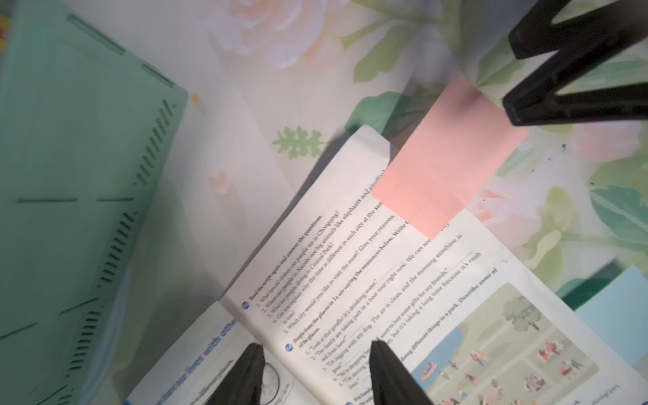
(1) Please report the left/right offset of the pink sticky note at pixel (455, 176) from the gripper. Reply in plain English.
Solution: Just about 9 cm to the right.
(2) how far away is the pink sticky note from the camera in this shot
Reply in plain English.
Solution: Around 15 cm.
(3) Does the end effector need a leftward or rightward shift to align with the book at pixel (347, 280)? Reply in plain English.
Solution: From what I can see, right.
(4) Is the book at pixel (347, 280) still farther away than 3 cm along the line the tool tip is pointing?
Solution: yep
